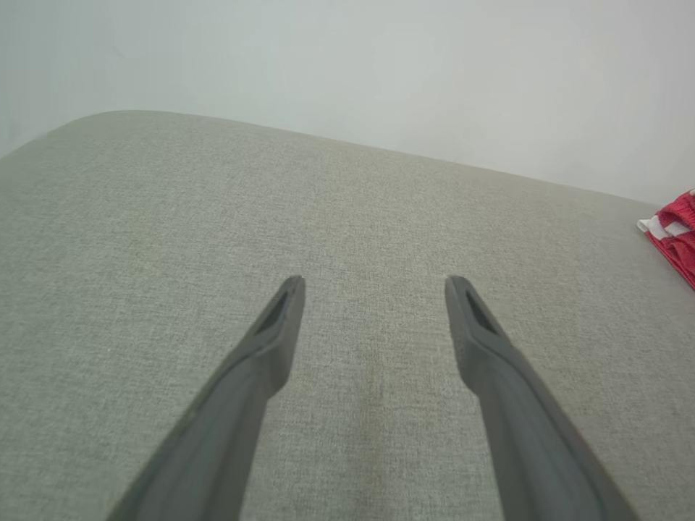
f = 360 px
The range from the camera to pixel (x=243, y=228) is 9 in.
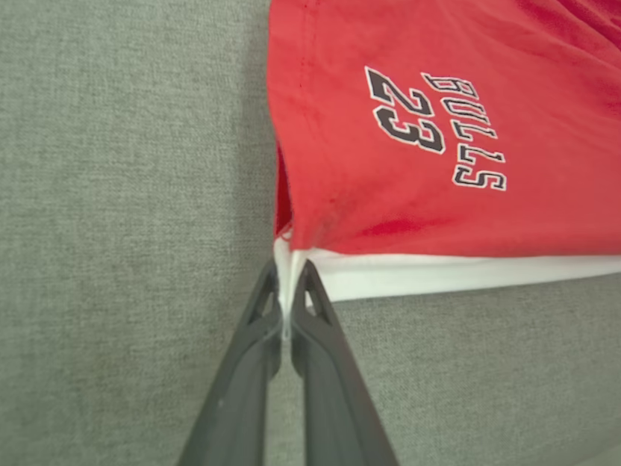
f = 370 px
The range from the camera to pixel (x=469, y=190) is 5 in.
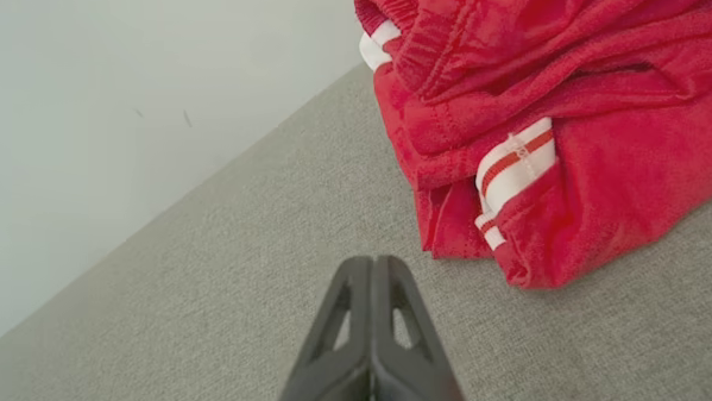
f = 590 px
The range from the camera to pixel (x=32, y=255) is 27 in.
